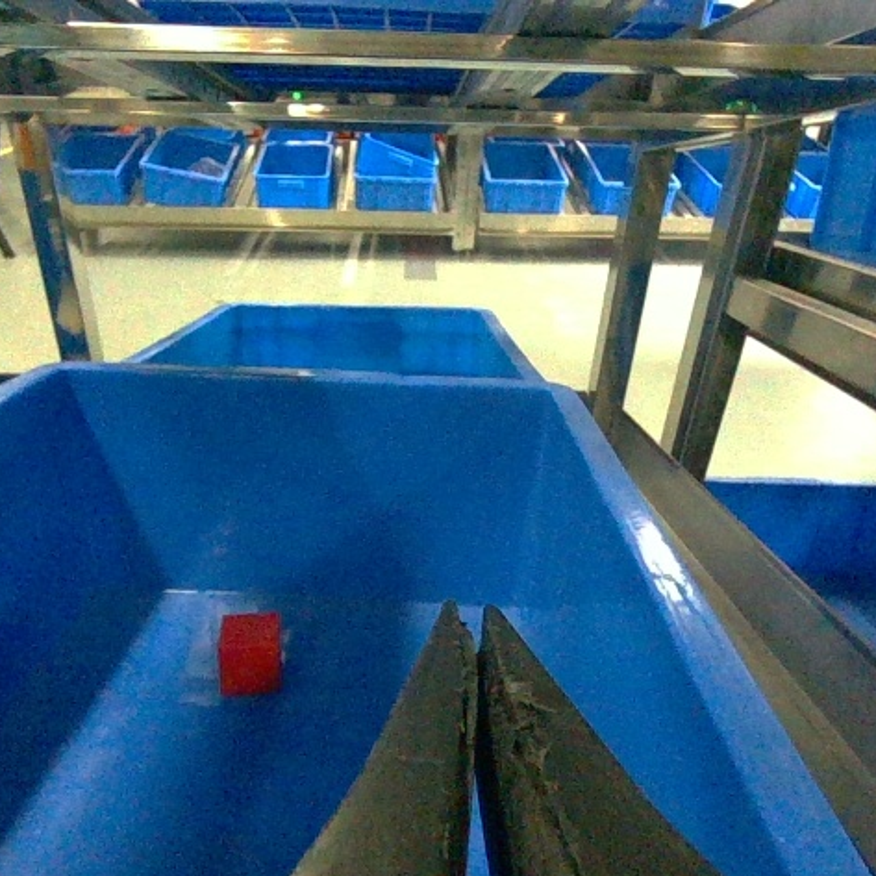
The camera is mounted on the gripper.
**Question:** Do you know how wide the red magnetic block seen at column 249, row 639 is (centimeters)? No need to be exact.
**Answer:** about 4cm

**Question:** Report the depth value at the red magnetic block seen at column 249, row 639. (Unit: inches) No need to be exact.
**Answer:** about 18in

